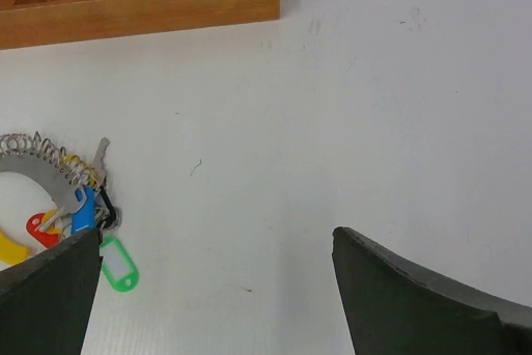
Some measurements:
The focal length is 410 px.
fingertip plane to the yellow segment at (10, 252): 89 millimeters.
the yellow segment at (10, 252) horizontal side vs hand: Left.
